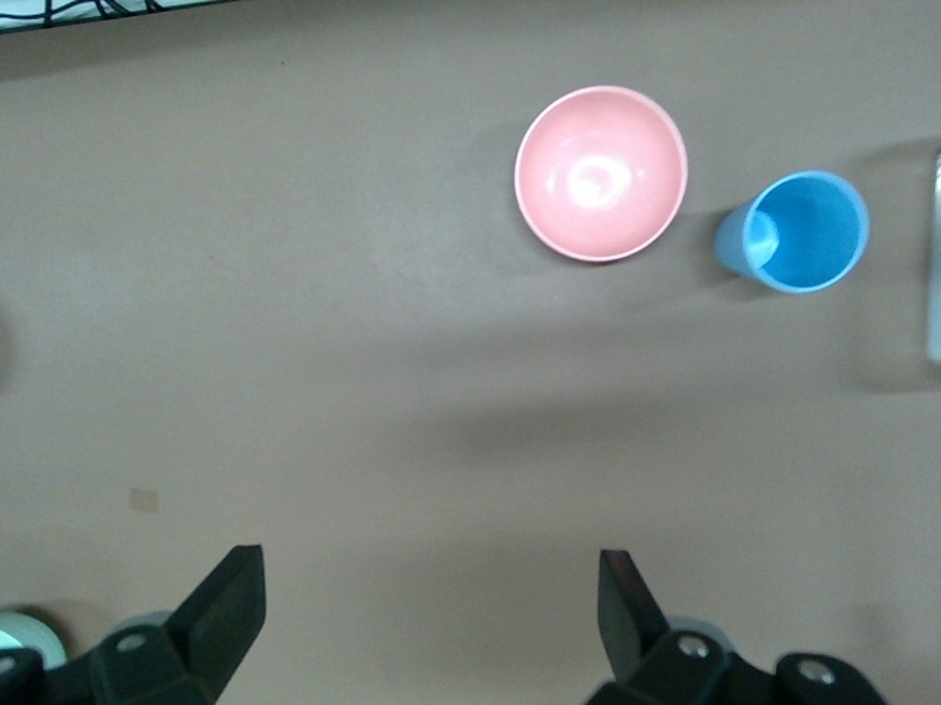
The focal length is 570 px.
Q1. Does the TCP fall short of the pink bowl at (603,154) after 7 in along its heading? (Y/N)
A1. Y

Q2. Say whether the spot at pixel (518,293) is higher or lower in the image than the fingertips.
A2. In the image, the spot at pixel (518,293) appears higher than the fingertips.

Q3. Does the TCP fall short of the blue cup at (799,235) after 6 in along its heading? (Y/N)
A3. Y

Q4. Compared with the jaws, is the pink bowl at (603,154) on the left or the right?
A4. Confirmed: right.

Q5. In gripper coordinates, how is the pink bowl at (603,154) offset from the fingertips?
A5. Shift 4.9 in right, 7.6 in up and 13.8 in forward.

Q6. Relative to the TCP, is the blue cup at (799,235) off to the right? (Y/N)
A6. Y

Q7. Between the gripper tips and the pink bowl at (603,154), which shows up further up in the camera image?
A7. In the camera image, the pink bowl at (603,154) appears further up.

